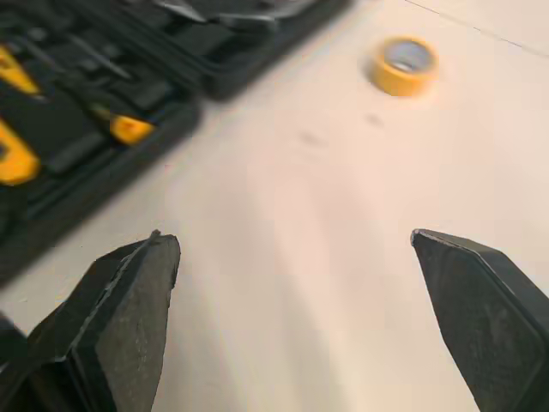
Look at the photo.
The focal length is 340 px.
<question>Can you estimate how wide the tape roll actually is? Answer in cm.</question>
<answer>~4.8 centimetres</answer>
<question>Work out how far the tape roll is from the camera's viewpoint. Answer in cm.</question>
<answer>~27.0 centimetres</answer>
